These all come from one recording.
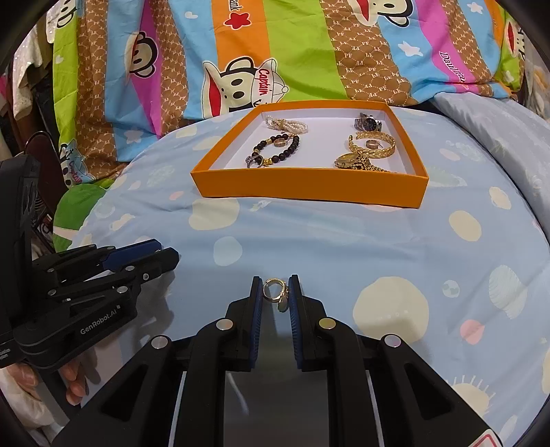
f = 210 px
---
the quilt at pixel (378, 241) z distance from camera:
5in
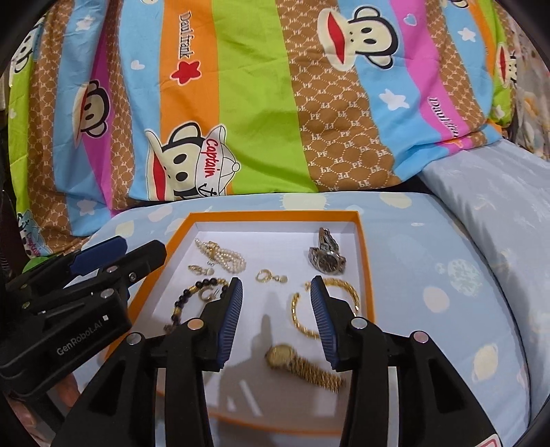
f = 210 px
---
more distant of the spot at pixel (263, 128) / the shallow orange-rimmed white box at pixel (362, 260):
the spot at pixel (263, 128)
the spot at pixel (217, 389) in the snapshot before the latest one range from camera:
2in
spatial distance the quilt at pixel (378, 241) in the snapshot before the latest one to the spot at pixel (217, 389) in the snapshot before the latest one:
5in
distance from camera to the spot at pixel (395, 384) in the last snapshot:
4in
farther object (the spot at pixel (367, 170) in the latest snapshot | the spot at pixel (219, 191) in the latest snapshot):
the spot at pixel (219, 191) in the latest snapshot
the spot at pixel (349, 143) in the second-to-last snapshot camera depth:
9in
